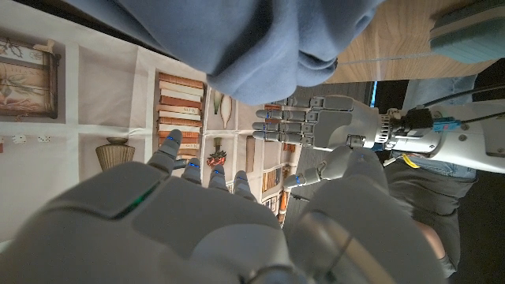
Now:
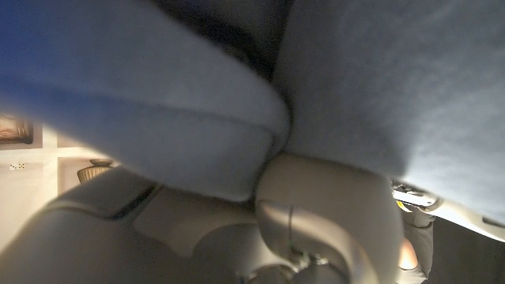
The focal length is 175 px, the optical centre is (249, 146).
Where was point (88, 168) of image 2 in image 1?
[105, 145]
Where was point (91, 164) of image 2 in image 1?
[107, 142]
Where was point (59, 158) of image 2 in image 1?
[80, 134]
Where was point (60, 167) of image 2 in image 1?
[80, 143]
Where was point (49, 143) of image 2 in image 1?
[71, 120]
